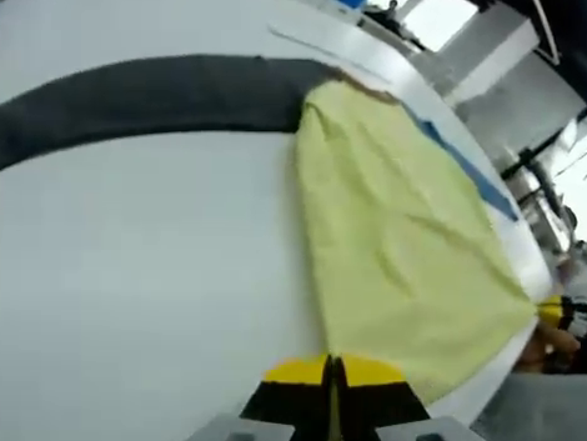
**What distance separates the point at x=465, y=396 from the camera, in cm? Roughly is fine. Reply in plain English.**
Around 14 cm.

**Which is nearer to us in this shot, the point at x=511, y=81 or the point at x=527, y=329? Reply in plain English.**
The point at x=527, y=329 is the nearer one.

**Along the viewing direction, how far away is the point at x=441, y=205, in cm? Roughly is fine. Reply in plain English.**
It's 27 cm away.

**camera to the point at x=406, y=213 longer than camera to the point at x=485, y=110? Return a boolean.**
False

**I want to know how far the point at x=165, y=115 is from the camera. Give it in cm. Roughly is fine. Reply in plain English.**
17 cm, roughly.

**How far off is the point at x=441, y=205 from the point at x=165, y=115, in cm? Roughly is fine. Reply in plain English.**
I get 28 cm.

